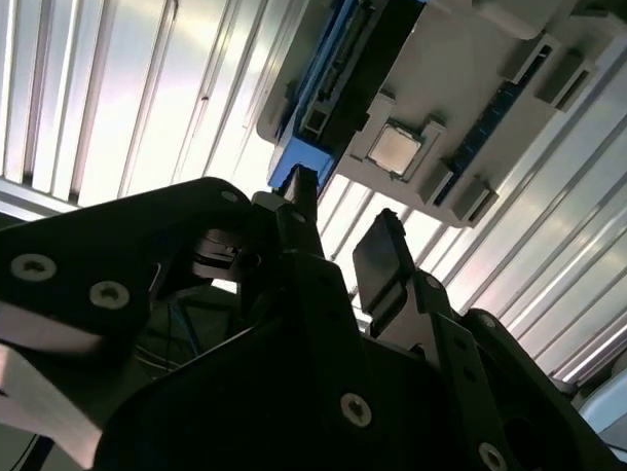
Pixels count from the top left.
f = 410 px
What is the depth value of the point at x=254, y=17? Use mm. 291 millimetres
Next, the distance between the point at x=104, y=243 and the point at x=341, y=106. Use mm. 120 millimetres
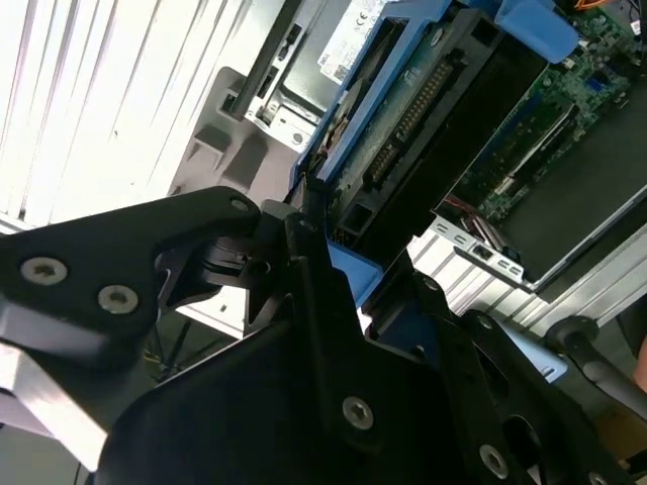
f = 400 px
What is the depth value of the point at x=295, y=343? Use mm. 83 millimetres
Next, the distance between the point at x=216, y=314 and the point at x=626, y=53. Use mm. 638 millimetres
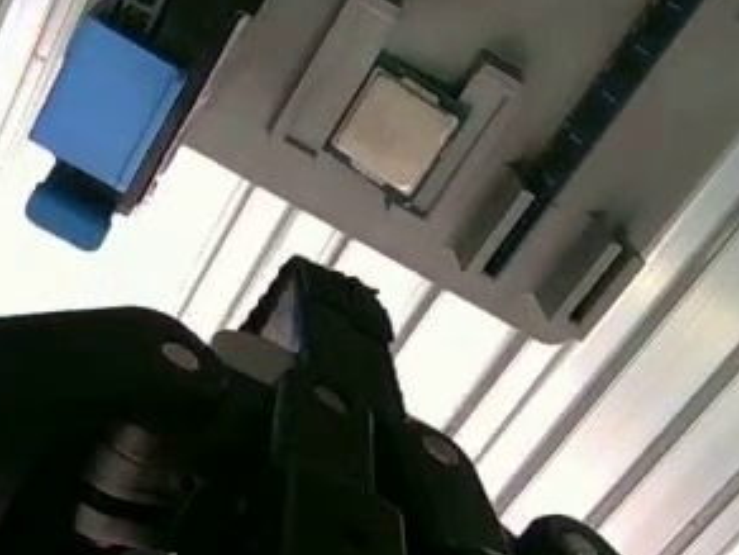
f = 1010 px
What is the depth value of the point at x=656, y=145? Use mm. 357 millimetres
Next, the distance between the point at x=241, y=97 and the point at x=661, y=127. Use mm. 141 millimetres
